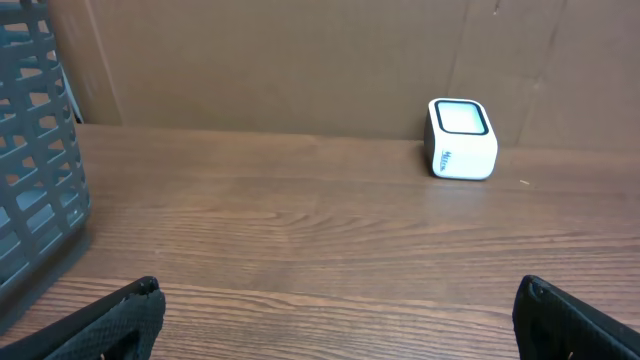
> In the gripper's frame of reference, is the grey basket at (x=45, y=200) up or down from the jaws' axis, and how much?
down 6.3 cm
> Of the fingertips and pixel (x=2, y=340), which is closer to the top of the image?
the fingertips
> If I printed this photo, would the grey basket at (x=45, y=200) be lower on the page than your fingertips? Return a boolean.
false
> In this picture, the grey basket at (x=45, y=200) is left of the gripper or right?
left
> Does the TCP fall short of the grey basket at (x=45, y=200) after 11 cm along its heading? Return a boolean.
true
